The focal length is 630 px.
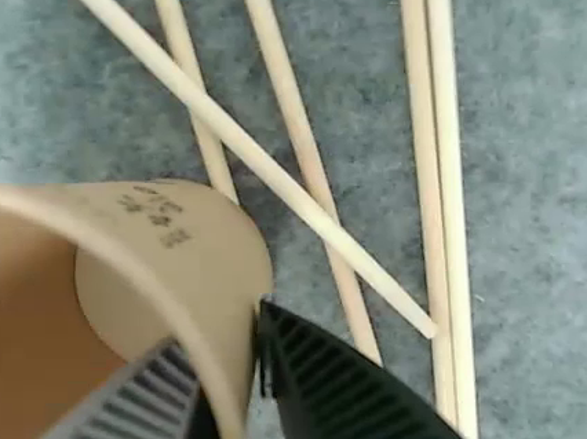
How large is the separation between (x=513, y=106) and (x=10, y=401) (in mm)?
138

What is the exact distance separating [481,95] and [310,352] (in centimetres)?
8.6

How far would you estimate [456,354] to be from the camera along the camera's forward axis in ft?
0.58

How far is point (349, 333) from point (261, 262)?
4.3 centimetres

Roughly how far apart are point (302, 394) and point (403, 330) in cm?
8.3

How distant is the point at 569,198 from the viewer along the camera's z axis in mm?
165

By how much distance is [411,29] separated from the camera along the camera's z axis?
0.15 m

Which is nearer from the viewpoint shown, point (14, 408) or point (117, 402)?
point (117, 402)

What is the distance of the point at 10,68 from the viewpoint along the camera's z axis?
0.15 meters

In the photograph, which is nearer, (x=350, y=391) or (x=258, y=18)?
(x=350, y=391)

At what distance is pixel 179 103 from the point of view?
0.16 meters

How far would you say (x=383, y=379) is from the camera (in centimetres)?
9.9

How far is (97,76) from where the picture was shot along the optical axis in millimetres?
154

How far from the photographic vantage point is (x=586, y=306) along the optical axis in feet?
0.57

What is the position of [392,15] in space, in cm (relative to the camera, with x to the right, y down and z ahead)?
(2.4, -4.9, 15.0)

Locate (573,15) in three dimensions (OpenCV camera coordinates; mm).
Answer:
(67, -49, 150)

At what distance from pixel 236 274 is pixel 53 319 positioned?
2.57 inches

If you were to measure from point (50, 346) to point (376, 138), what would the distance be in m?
0.10

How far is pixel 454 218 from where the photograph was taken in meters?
0.16

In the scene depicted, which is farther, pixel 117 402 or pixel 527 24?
pixel 527 24

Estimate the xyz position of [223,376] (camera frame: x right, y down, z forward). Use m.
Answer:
(-0.010, 0.023, 0.094)
